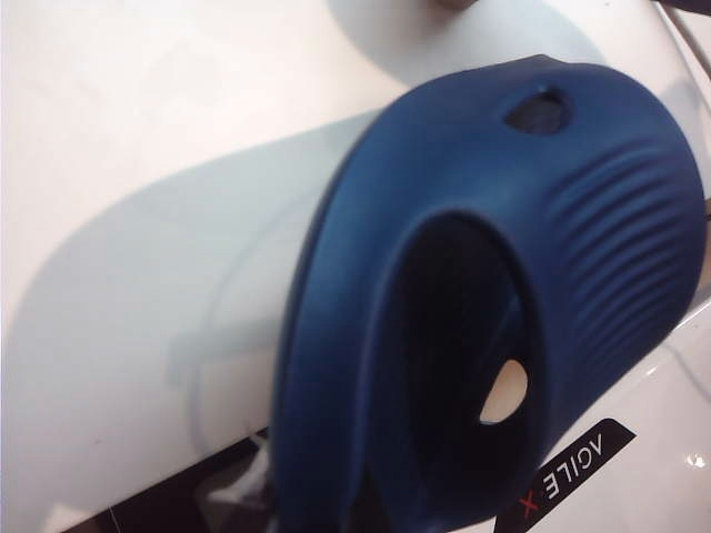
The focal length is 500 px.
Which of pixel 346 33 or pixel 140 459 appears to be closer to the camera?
pixel 140 459

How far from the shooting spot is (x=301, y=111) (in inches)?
9.83

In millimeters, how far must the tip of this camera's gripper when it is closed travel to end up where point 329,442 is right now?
13

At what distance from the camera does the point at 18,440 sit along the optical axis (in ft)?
0.601

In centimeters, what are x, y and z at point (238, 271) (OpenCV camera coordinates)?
(-5.7, 0.2, 22.8)

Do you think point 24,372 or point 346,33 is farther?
point 346,33

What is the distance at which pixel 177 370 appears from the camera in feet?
0.695

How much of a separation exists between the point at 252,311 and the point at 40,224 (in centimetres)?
8.9

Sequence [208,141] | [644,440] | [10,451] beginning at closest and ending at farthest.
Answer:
[10,451] → [208,141] → [644,440]

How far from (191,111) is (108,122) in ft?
0.112

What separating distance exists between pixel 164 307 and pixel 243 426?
2.48 inches

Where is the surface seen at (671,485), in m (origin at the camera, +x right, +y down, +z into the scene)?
(0.226, 0.161, 0.372)

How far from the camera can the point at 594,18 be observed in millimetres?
375

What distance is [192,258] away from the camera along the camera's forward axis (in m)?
0.218

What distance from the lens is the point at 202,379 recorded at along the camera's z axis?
0.711 ft

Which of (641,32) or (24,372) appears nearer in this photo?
(24,372)

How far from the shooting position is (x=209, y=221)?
22.3 centimetres

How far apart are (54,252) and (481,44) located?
10.31 inches

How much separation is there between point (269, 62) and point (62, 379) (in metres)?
0.165

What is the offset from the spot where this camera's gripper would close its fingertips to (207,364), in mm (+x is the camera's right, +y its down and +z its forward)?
(-59, 4, 123)

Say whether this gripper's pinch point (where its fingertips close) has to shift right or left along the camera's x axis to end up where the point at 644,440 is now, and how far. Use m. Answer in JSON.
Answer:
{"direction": "right", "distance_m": 0.208}

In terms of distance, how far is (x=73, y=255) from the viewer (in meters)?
0.196

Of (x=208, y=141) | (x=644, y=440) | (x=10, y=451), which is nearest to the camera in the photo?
(x=10, y=451)

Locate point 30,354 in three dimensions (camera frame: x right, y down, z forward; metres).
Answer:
(-0.124, 0.032, 0.187)

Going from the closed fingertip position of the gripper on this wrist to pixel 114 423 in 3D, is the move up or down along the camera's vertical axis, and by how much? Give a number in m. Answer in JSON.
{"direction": "down", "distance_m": 0.023}

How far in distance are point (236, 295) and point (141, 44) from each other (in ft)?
0.373

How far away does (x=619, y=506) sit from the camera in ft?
1.118
